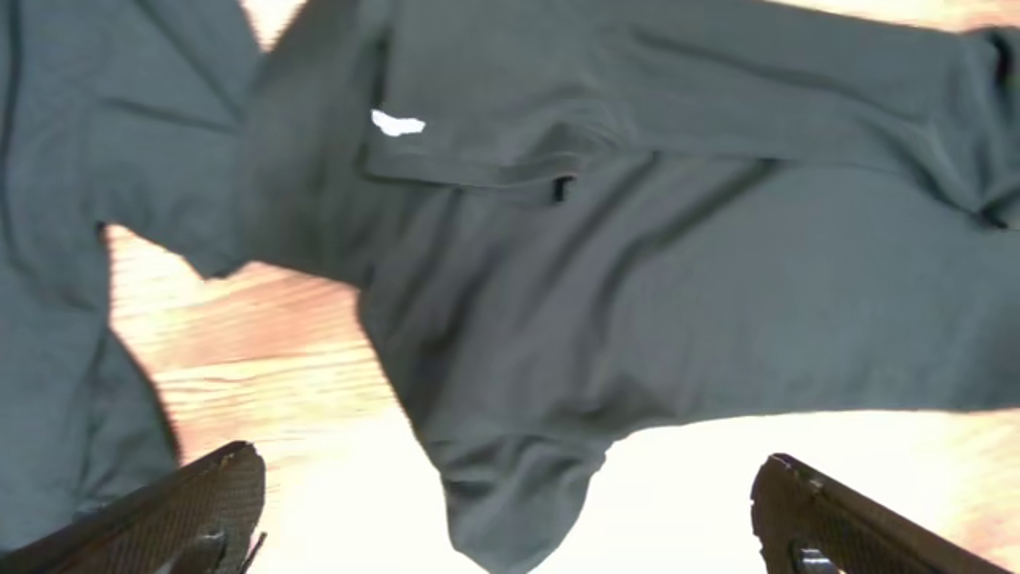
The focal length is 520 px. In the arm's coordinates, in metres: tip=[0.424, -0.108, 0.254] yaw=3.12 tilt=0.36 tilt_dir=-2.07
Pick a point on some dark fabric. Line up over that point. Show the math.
Dark fabric: at (125, 70)
Where the gripper would land: (445, 284)
Error right in the image ~ -0.177 m
Error up in the image ~ 0.125 m
Image right, in the arm's axes = (cos(yaw), sin(yaw)) = (cos(3.12), sin(3.12)) = (-1.000, 0.022)
Image up, in the arm's axes = (-sin(yaw), cos(yaw)) = (-0.022, -1.000)
Move = error right * image right + error up * image up = -0.177 * (-1.000, 0.022) + 0.125 * (-0.022, -1.000) = (0.174, -0.129) m
Goal = tip + move = (0.424, -0.108) + (0.174, -0.129) = (0.598, -0.237) m
Distance to move = sqrt(0.174**2 + (-0.129)**2) = 0.217 m
Lined up before moving (within 0.02 m)? 0.217 >= 0.02, so no
